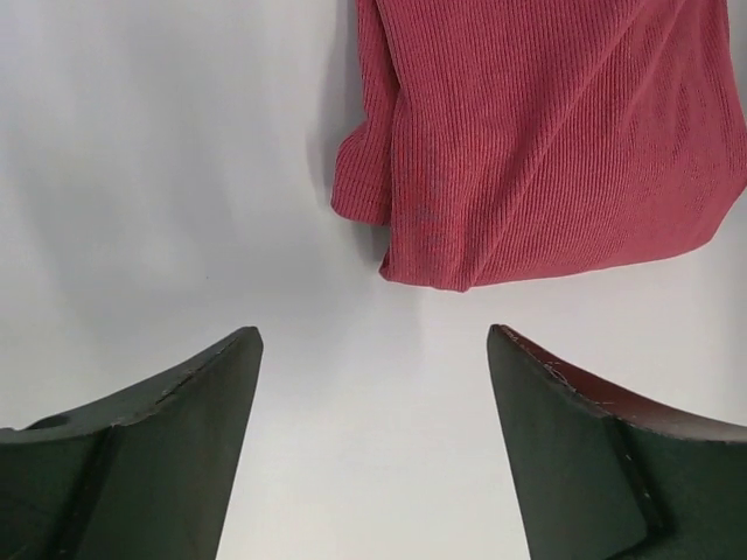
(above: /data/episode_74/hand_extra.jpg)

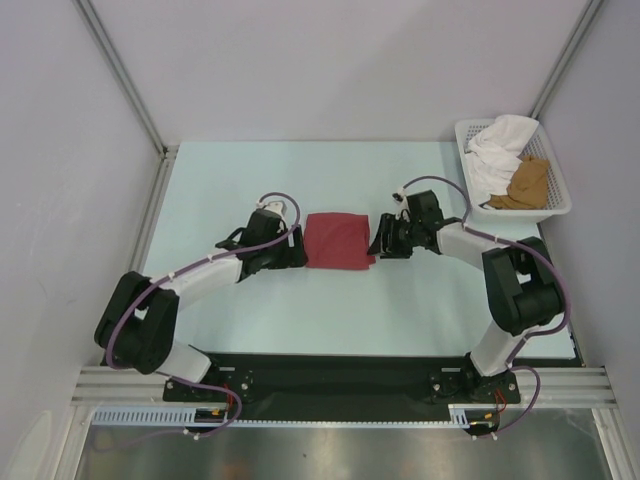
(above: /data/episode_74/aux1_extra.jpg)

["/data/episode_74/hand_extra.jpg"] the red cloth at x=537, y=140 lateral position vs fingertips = 6.6 centimeters right
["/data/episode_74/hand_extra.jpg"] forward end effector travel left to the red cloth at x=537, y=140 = 7.2 centimeters
